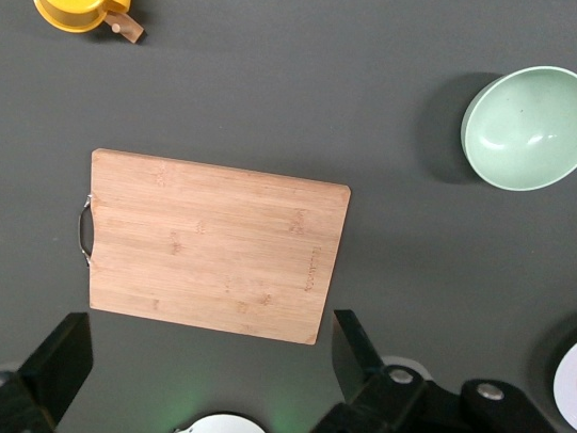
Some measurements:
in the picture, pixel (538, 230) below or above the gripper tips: above
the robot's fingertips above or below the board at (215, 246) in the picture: below
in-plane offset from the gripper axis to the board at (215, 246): left: 2 centimeters / down: 6 centimeters
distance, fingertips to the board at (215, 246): 39 centimeters
